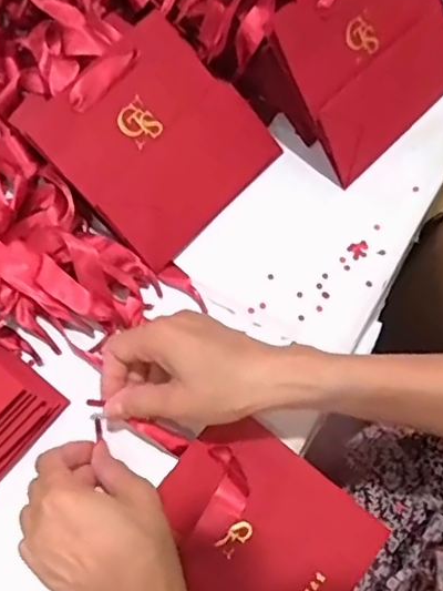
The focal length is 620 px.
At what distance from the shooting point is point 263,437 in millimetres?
425

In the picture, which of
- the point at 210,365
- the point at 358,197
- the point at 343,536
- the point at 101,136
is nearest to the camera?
the point at 210,365

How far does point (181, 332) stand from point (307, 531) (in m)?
0.159

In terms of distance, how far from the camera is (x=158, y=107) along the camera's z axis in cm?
47.5

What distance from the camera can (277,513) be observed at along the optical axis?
407mm

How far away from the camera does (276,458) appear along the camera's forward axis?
41.9 cm

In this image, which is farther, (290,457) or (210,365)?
(290,457)

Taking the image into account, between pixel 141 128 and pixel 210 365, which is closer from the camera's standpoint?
pixel 210 365

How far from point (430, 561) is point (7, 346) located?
1.112 feet

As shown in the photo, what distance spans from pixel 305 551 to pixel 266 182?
283 millimetres

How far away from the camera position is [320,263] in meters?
0.485

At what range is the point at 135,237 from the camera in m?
0.463

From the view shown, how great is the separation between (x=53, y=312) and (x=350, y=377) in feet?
0.696

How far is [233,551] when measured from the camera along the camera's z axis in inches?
15.59

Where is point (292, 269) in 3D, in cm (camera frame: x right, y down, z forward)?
(5.4, -1.9, 48.2)

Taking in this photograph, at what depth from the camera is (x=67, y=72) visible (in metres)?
0.451

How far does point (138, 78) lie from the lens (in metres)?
0.468

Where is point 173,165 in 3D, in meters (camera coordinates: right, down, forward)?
(-0.037, -0.099, 0.484)

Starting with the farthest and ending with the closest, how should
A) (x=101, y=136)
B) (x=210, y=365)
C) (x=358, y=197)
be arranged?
(x=358, y=197)
(x=101, y=136)
(x=210, y=365)

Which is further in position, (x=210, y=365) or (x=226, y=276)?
(x=226, y=276)

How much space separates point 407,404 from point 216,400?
4.35 inches

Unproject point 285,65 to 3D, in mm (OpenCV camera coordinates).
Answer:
(45, -164, 463)

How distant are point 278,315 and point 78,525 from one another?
211 millimetres
